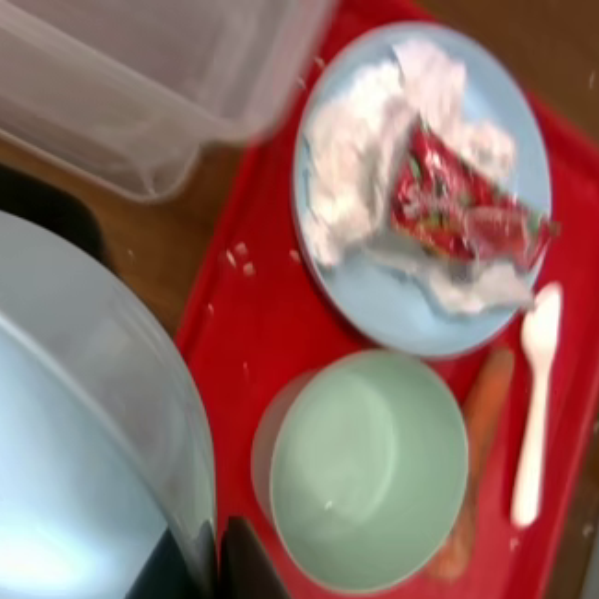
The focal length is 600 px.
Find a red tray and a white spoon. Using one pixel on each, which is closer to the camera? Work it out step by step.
Red tray: at (264, 330), depth ≈ 32.1 cm
White spoon: at (539, 328), depth ≈ 39.0 cm
Depths: 32.1 < 39.0
Closer: red tray
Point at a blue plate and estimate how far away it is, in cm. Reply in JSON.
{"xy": [384, 303], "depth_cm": 34.3}
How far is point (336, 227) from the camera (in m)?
0.320
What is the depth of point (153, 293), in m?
0.298
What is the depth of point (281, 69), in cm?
21.0
